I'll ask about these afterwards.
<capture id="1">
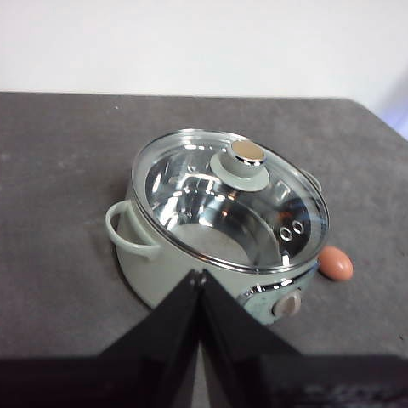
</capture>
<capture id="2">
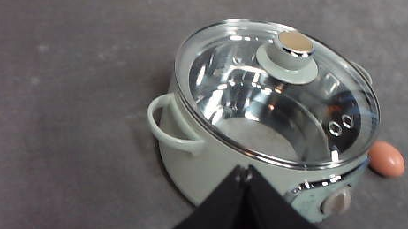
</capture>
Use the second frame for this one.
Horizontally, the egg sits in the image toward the right.
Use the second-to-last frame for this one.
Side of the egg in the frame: right.
